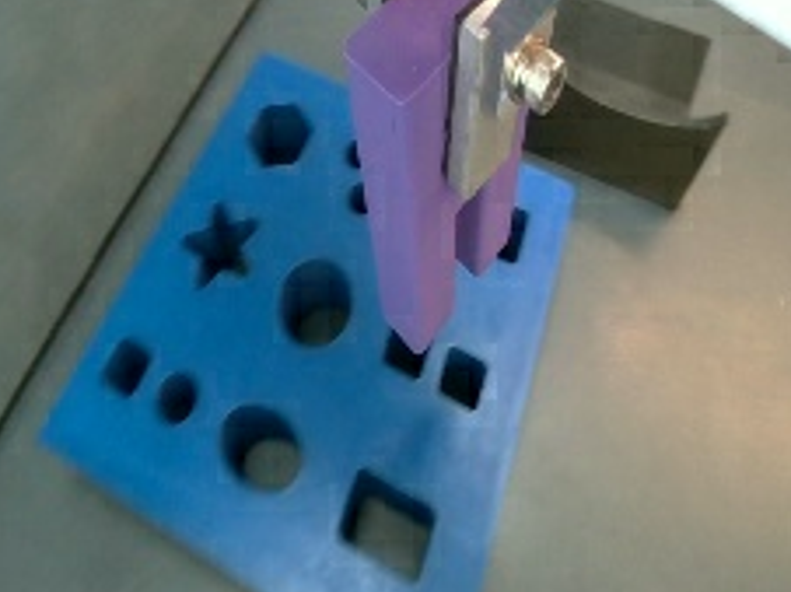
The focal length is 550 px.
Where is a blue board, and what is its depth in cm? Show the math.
Location: (246, 390)
Edges: (140, 262), (513, 448)
Size in pixels = √((513 - 140)² + (448 - 262)²) = 417 px
True size ≈ 22.7 cm
Depth = focal length × true size / size in pixels = 550 × 22.7 / 417 = 29.9 cm
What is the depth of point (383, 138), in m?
0.137
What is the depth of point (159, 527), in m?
0.313
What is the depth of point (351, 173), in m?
0.351
